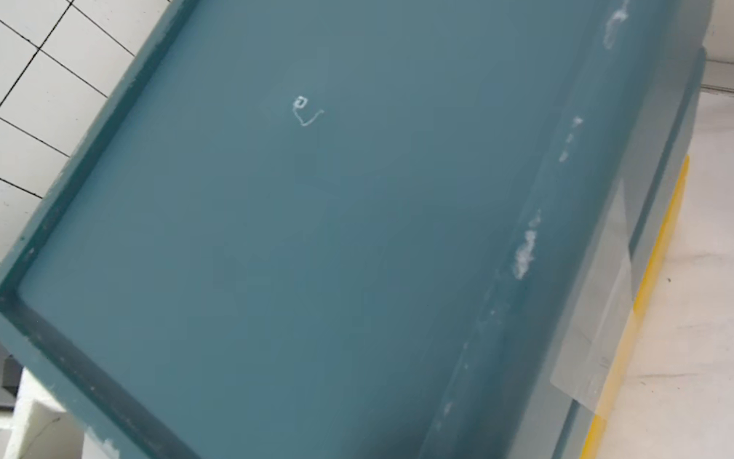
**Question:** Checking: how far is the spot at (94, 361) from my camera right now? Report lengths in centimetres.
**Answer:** From the lens, the spot at (94, 361) is about 15.9 centimetres away.

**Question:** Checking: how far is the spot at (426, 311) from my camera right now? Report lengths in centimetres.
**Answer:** From the lens, the spot at (426, 311) is about 10.8 centimetres away.

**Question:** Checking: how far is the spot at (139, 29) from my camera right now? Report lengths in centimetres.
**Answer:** From the lens, the spot at (139, 29) is about 68.6 centimetres away.

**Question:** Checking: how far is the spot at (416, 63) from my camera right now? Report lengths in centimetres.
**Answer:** From the lens, the spot at (416, 63) is about 14.1 centimetres away.

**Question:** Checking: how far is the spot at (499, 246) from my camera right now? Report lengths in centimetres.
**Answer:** From the lens, the spot at (499, 246) is about 10.6 centimetres away.

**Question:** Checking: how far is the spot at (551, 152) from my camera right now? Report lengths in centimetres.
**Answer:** From the lens, the spot at (551, 152) is about 10.3 centimetres away.

